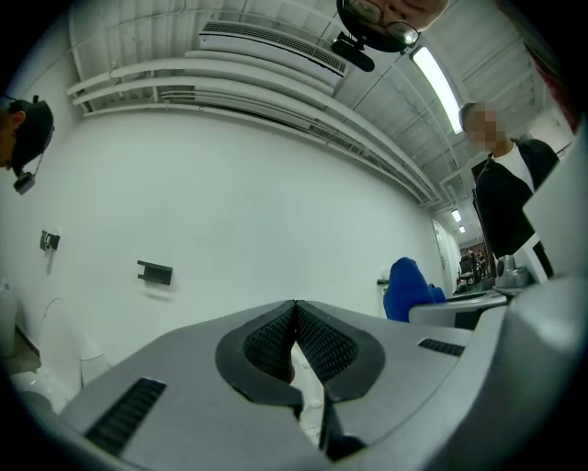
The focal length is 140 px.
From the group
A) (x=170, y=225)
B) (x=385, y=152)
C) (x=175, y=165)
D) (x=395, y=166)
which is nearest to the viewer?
(x=170, y=225)

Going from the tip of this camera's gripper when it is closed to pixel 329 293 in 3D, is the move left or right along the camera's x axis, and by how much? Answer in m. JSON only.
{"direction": "right", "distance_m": 0.255}

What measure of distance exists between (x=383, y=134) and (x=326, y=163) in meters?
0.812

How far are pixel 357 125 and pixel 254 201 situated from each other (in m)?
1.560

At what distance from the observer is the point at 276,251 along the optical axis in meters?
0.917

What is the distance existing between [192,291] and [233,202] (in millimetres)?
619

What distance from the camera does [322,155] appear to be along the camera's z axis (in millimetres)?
1516

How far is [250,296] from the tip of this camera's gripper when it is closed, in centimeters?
76.9

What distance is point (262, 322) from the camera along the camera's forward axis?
0.072 meters

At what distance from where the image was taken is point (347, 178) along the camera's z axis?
5.084ft

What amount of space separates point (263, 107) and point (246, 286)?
1693 millimetres

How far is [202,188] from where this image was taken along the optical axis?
0.847 meters

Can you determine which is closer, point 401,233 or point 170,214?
point 170,214

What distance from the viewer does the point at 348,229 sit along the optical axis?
49.73 inches

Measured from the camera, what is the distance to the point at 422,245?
78.07 inches

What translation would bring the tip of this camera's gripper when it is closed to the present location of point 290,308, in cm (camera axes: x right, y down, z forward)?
(-1.1, 0.5, -1.0)

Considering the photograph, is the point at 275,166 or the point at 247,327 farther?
the point at 275,166

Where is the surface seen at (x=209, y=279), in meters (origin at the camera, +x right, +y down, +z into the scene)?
(-0.480, 0.259, 0.699)

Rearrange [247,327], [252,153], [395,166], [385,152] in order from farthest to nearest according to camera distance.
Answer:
[395,166] → [385,152] → [252,153] → [247,327]

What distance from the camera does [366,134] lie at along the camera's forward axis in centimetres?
141.9

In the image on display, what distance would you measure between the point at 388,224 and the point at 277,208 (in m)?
1.489

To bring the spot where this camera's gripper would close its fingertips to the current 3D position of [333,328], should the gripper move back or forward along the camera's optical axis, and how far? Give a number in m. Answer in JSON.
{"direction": "back", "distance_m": 0.046}

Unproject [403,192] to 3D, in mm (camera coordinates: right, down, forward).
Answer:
(2193, -825, 2284)

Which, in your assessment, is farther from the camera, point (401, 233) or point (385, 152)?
point (401, 233)

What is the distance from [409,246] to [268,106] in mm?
2587

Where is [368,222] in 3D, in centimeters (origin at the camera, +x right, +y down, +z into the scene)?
(83.9, -13.2, 143.9)

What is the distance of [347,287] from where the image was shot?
1050 mm
